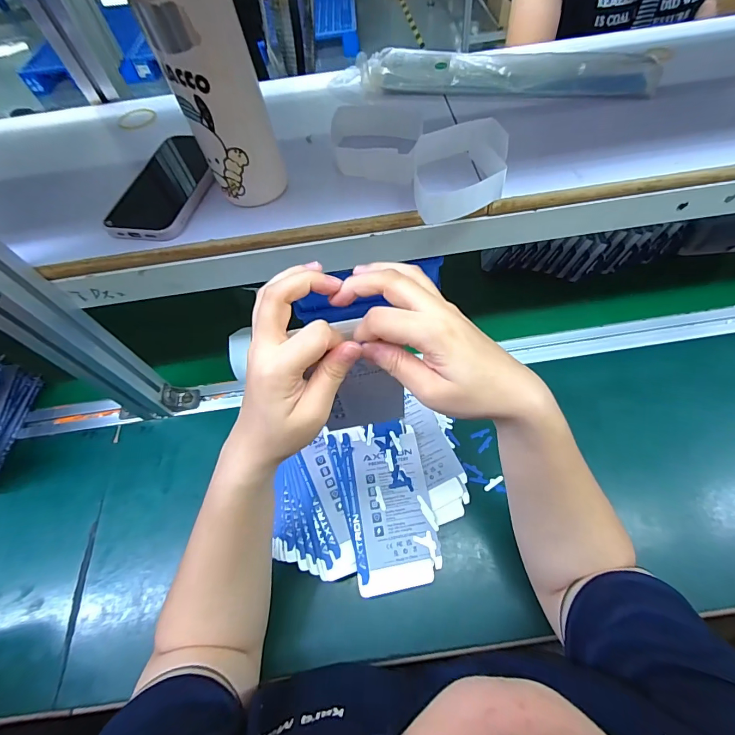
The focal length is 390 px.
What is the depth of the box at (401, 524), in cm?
42.2
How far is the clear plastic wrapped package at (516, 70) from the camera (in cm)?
45.8
